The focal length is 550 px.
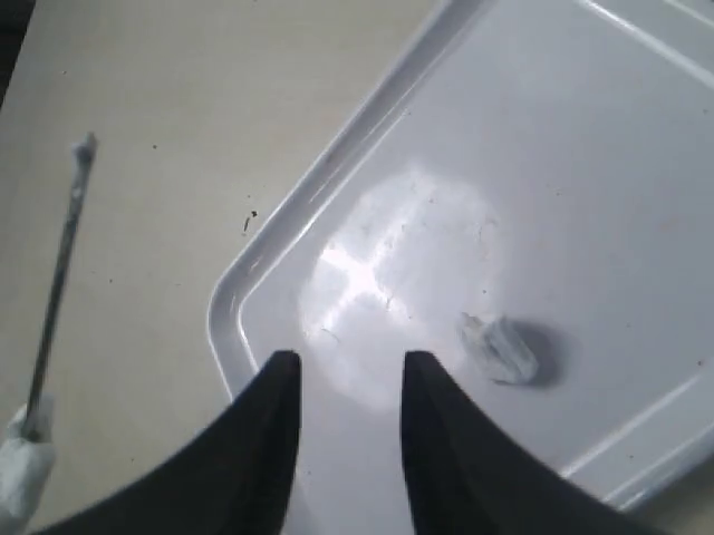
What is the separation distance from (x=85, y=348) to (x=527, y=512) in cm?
41.7

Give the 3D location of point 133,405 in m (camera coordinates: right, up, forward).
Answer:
(-0.142, -0.103, 0.355)

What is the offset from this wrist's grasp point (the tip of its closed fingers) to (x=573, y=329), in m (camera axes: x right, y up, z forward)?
(0.074, 0.004, 0.065)

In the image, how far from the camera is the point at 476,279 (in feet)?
0.694

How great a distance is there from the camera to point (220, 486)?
68 millimetres

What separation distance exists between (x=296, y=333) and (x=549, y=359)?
0.413ft

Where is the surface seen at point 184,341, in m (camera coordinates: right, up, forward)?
(-0.103, -0.059, 0.334)

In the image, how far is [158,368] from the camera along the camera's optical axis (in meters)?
0.345

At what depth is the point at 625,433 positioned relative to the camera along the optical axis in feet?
0.555

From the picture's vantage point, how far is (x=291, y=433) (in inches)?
4.10

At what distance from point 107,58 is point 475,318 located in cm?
45.0

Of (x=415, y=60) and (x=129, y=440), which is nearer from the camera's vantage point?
(x=415, y=60)

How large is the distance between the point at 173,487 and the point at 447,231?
0.172 m

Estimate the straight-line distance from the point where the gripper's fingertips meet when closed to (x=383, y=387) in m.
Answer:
0.114

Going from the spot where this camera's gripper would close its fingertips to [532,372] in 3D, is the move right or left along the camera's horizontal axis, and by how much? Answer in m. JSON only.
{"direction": "right", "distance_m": 0.062}

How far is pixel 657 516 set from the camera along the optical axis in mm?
162

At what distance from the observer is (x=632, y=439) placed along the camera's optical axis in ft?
0.548

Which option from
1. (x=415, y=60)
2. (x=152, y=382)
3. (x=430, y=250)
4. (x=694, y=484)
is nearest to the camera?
(x=694, y=484)

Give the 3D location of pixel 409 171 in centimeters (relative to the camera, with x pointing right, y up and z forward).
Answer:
(2.5, 3.3, 24.4)

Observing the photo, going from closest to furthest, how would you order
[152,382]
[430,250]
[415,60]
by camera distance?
[430,250] < [415,60] < [152,382]

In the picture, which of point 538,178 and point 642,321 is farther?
point 538,178

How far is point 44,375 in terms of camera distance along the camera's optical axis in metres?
0.451

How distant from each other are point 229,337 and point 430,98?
0.535 ft

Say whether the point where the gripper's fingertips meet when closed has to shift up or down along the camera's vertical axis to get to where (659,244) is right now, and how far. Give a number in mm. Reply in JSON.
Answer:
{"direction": "up", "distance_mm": 32}

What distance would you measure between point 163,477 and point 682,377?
152 millimetres

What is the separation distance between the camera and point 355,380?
0.240 meters

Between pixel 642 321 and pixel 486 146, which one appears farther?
pixel 486 146
